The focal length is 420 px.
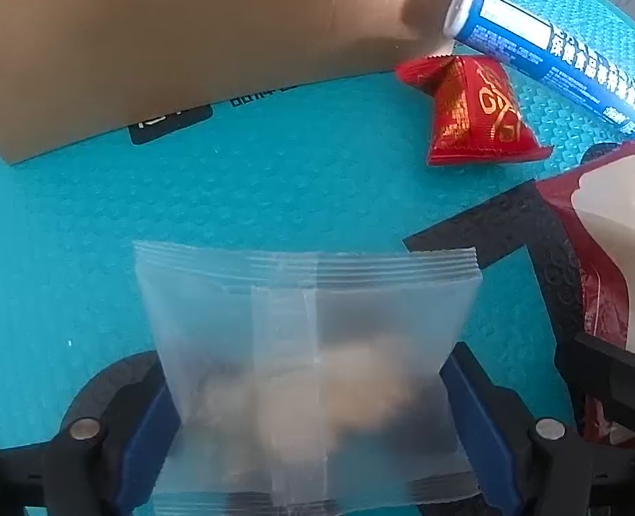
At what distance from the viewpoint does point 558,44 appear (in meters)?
0.136

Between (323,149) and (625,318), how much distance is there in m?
0.128

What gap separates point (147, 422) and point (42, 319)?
0.079 metres

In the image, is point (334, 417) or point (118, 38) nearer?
point (334, 417)

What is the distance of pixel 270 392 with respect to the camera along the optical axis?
0.088 m

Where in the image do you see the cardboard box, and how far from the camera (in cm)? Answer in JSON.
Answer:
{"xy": [179, 36], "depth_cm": 13.2}

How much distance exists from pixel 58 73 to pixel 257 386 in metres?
0.136

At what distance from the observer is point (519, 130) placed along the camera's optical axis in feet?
0.456

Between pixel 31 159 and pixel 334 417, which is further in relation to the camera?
pixel 31 159

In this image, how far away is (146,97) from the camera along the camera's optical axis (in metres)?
0.154

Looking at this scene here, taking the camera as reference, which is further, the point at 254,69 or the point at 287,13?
the point at 254,69

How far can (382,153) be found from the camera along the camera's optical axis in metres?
0.160

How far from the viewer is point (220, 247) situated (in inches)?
5.51

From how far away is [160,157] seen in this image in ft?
0.518

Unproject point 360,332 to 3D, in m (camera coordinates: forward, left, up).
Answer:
(0.097, -0.010, -0.018)

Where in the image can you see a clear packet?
(307, 374)

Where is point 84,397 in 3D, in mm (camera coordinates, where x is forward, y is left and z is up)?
(114, 75, -46)

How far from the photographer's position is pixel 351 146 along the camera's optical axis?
0.162 meters

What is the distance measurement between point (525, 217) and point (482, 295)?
4.1cm
